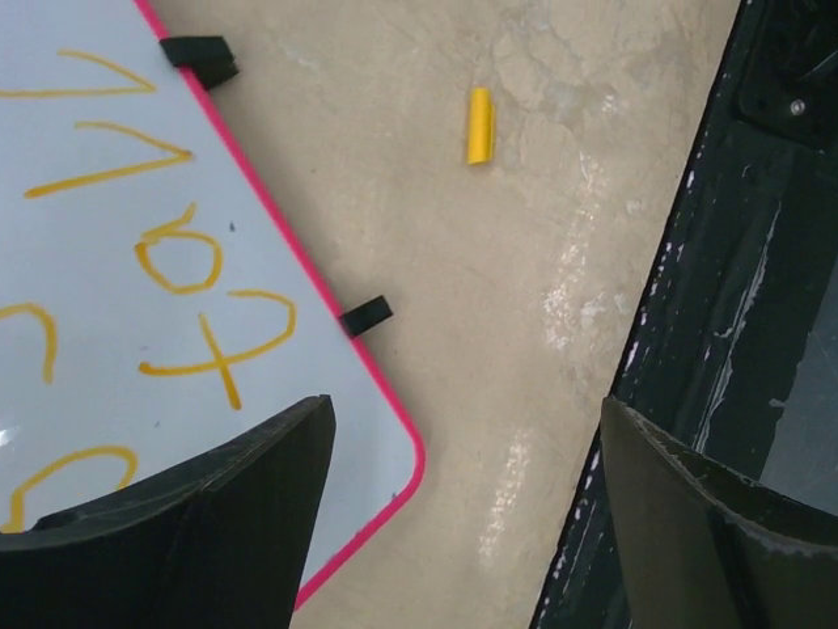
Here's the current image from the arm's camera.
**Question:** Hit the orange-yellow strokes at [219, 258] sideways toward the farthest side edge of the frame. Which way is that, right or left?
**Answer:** right

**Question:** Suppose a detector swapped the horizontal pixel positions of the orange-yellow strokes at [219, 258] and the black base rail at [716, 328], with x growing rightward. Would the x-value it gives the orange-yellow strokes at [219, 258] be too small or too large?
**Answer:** too large

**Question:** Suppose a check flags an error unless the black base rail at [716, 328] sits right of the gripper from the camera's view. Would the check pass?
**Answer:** yes

